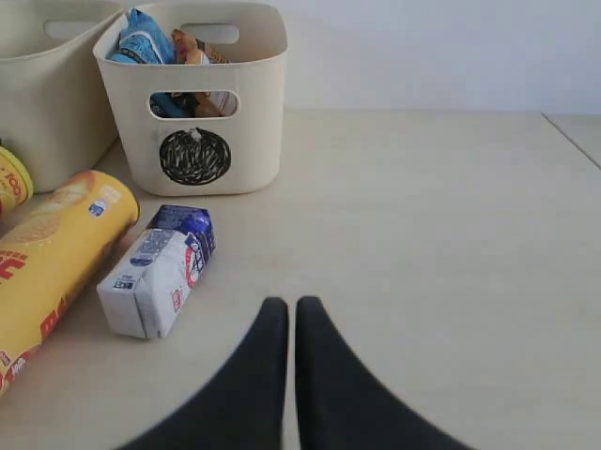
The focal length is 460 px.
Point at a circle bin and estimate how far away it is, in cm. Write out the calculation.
Position in the image: (230, 152)
Edge pixels: (110, 100), (282, 98)
Apparent span = sqrt((282 - 110)^2 + (100 - 98)^2) = 172 px
True span ≈ 15.7 cm
Distance from the camera = focal length * true span / apparent span = 460 * 15.7 / 172 = 42.0 cm
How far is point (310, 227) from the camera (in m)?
0.444
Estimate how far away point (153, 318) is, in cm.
31.8
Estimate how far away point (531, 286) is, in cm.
38.3
